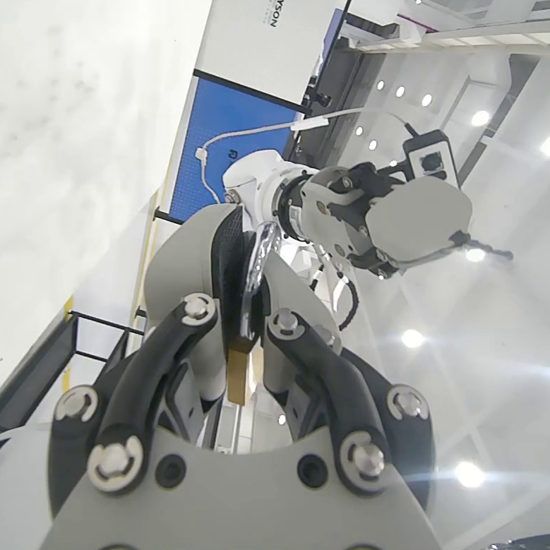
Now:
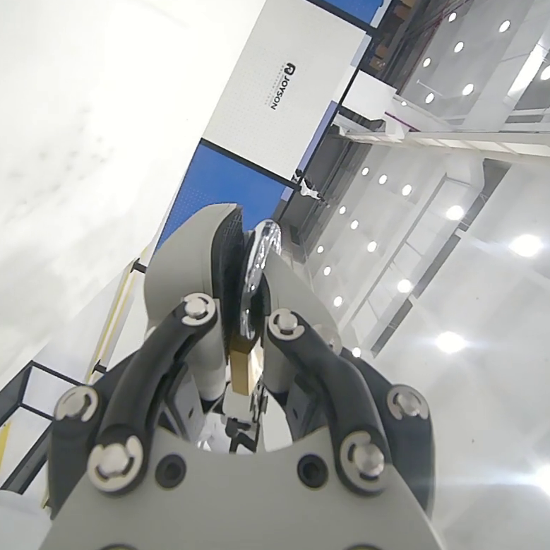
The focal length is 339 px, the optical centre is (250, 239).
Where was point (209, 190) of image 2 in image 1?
[215, 126]
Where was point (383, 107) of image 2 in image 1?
[395, 9]
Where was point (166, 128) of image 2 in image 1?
[153, 49]
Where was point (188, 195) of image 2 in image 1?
[194, 135]
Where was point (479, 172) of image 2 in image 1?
[506, 70]
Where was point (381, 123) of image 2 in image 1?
[395, 28]
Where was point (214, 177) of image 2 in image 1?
[219, 111]
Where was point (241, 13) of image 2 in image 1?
out of view
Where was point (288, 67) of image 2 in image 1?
out of view
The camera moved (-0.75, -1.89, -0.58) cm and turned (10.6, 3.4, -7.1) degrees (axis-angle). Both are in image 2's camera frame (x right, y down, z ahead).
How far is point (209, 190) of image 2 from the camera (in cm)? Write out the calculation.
In image 1: (215, 126)
Lens distortion: small
With the camera's turn undone = (215, 126) rotated by (-10.6, -3.4, 7.1) degrees = (206, 187)
Shift in x = 206 - 209 = -3 px, too small to triangulate
Estimated depth ≈ 354.3 cm
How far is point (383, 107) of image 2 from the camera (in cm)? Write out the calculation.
In image 1: (395, 9)
Lens distortion: too large to triangulate
Estimated depth ≈ 955.8 cm
